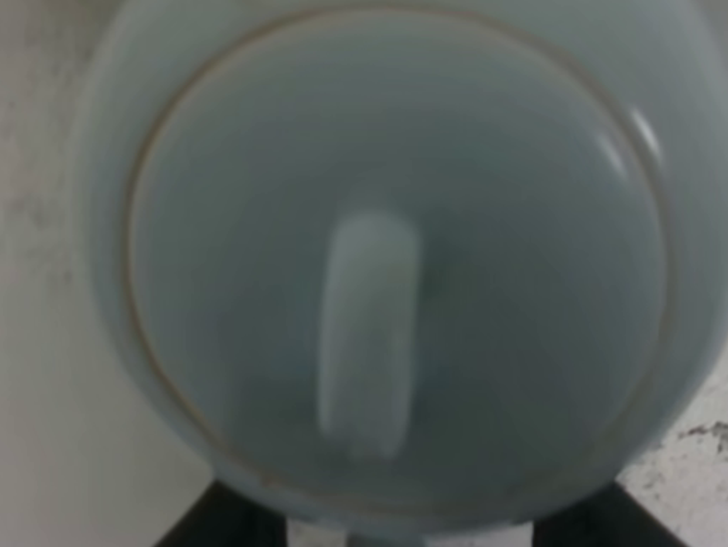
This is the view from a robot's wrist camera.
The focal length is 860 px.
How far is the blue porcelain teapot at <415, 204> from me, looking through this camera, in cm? The blue porcelain teapot at <415, 204> sits about 7.3 cm away.
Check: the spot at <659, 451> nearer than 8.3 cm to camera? no
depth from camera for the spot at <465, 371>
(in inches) Close to 3.0 in.
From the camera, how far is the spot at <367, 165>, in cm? Close to 7.3 cm.
